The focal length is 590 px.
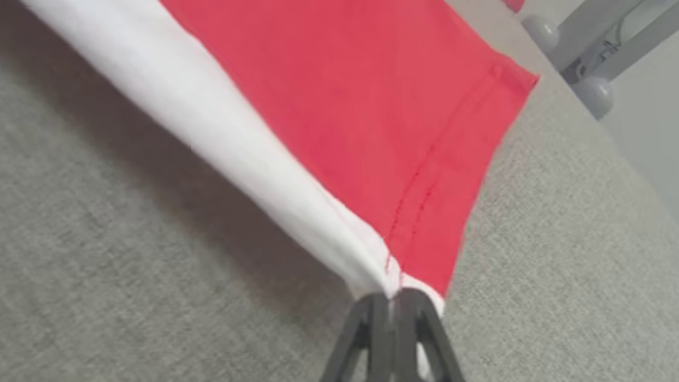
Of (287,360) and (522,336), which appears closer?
(287,360)

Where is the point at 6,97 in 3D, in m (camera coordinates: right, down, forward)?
(-0.072, -0.020, 0.132)

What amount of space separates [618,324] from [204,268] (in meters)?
0.151

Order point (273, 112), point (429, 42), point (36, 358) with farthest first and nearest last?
point (429, 42)
point (273, 112)
point (36, 358)

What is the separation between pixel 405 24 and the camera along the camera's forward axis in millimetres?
201

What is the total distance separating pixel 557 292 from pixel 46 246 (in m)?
0.153

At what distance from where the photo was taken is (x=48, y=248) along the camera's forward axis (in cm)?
12.3

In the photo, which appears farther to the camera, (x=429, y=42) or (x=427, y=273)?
(x=429, y=42)

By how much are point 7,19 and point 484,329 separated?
0.145 m

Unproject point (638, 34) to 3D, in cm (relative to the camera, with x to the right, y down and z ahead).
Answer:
(25.4, -13.3, 48.6)

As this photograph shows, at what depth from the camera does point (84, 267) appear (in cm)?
12.4

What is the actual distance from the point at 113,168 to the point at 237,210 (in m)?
0.029

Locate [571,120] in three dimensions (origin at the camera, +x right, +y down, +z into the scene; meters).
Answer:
(0.104, -0.031, 0.259)

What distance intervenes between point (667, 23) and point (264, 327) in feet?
1.539

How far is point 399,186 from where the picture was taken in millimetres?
166

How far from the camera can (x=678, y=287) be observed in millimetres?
242

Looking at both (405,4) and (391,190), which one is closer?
(391,190)

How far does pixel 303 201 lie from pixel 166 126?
3.6 cm

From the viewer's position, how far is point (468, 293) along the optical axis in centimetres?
17.1

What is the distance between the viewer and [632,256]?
0.232 m

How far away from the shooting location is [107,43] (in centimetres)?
13.4

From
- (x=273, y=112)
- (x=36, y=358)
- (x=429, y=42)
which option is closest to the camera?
(x=36, y=358)

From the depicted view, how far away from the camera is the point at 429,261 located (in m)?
0.158
